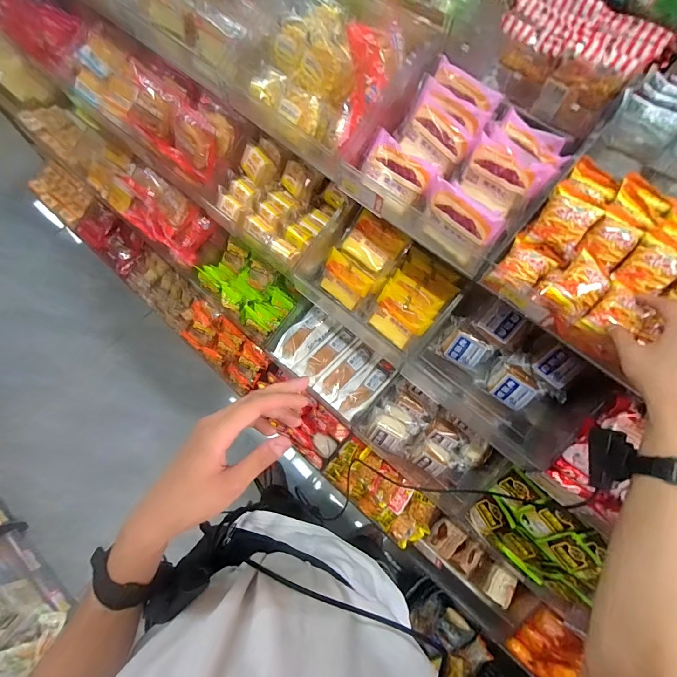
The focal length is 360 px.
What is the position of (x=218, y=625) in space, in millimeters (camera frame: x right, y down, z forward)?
(-104, 249, 295)

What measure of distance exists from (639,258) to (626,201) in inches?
3.57

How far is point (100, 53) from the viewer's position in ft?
3.21

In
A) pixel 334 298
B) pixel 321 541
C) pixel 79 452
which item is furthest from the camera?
pixel 79 452

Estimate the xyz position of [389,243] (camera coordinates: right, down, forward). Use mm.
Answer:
(107, -203, 788)

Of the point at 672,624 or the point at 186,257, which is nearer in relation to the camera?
the point at 672,624

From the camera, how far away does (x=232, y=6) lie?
31.13 inches

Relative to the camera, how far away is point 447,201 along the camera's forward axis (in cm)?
58.8

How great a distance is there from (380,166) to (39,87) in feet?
5.09

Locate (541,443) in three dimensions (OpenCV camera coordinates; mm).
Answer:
(439, 230, 787)

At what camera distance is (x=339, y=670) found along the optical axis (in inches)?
11.29

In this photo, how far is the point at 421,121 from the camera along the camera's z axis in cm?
64.8

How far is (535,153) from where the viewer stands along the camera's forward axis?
60.4 centimetres

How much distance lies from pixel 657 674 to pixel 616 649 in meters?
0.03

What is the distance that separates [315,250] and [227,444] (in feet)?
1.91

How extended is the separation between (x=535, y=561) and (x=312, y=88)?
1.09 metres

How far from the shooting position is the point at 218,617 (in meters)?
0.31

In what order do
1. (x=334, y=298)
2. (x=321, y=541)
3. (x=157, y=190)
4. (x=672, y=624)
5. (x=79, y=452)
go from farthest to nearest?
(x=79, y=452) > (x=157, y=190) > (x=334, y=298) > (x=321, y=541) > (x=672, y=624)

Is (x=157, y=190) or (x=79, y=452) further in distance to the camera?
(x=79, y=452)

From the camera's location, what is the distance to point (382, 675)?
0.989 ft

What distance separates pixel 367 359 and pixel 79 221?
1.20 metres

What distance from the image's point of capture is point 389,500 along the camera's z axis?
95.4cm

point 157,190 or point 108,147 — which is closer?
point 157,190
